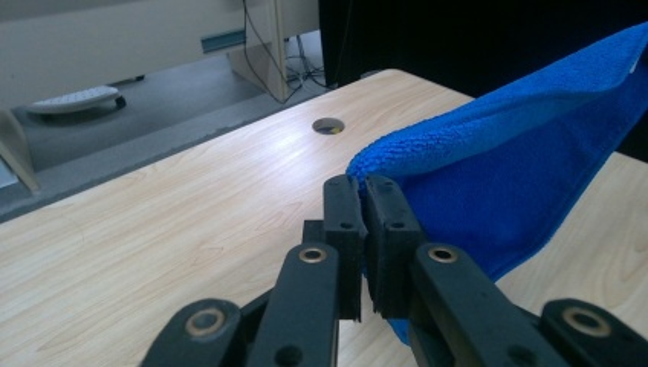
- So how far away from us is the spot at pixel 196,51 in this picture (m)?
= 1.435
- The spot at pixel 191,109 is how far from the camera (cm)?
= 173.9
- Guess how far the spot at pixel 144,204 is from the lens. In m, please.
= 0.379
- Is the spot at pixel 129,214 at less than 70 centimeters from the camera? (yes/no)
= yes
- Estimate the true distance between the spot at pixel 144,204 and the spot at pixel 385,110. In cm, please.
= 37.5
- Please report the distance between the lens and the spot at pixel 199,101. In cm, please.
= 179.7
